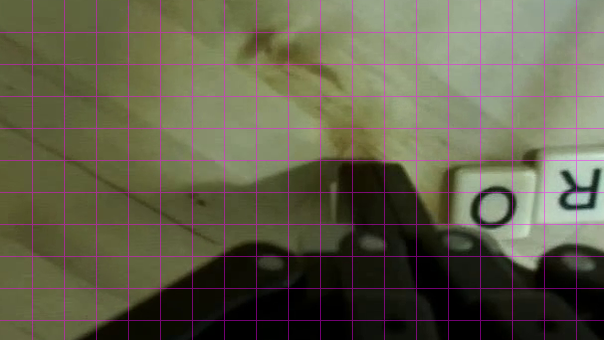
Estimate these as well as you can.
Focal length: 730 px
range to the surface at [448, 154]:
18 centimetres.
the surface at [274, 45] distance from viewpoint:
16 centimetres.
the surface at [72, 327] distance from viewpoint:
19 centimetres.
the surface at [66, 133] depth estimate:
16 centimetres.
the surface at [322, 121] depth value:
17 centimetres.
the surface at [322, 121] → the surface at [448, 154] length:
3 centimetres.
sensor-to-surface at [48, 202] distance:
17 centimetres.
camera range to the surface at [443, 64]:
16 centimetres.
